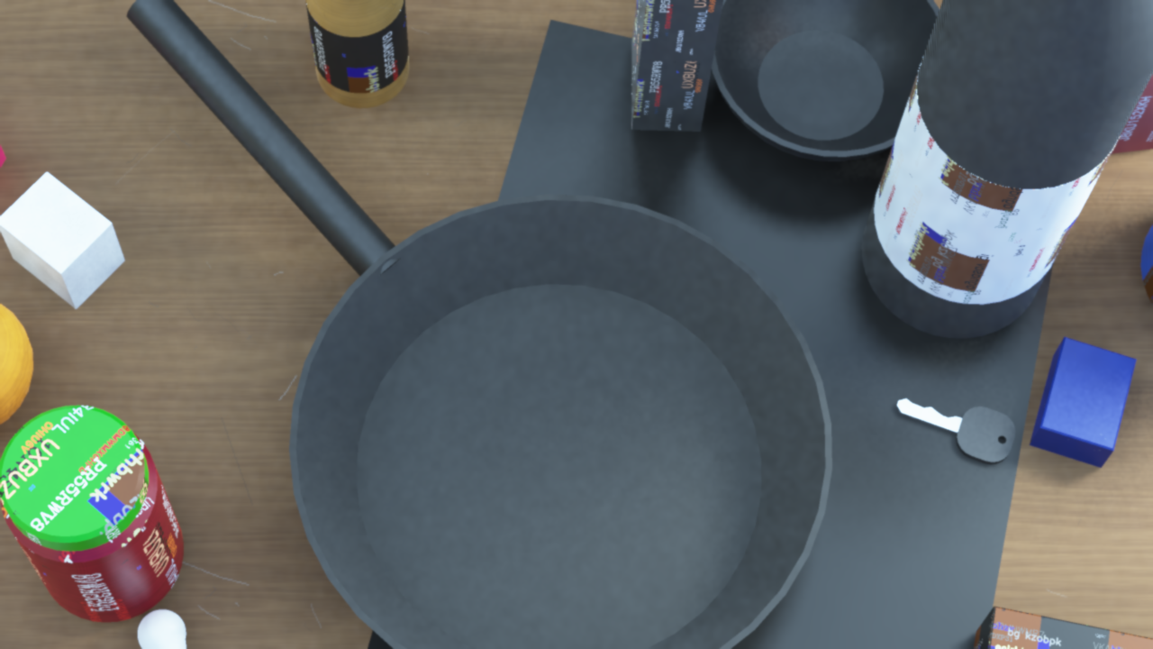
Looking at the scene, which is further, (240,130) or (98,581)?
(240,130)

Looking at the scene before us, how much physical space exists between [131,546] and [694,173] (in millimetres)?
340

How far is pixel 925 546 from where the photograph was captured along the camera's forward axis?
1028mm

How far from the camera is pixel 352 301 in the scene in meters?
1.021

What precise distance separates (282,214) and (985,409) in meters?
0.347

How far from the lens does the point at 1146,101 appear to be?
106.5cm

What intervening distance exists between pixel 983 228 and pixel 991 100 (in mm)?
98

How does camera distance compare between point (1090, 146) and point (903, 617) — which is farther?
point (903, 617)

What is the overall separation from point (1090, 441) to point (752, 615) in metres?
0.182

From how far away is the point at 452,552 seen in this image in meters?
1.015

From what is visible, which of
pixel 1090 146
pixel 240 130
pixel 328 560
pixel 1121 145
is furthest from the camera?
pixel 1121 145

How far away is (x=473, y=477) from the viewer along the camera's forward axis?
1030 mm

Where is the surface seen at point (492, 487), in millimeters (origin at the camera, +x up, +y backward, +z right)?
(-74, -1028, -38)

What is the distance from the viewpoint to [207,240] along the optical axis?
107.8 cm

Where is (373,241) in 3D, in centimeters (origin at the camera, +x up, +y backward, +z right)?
(3.8, -102.9, -9.3)

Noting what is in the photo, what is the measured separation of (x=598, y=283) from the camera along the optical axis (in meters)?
1.068

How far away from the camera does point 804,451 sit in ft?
3.313
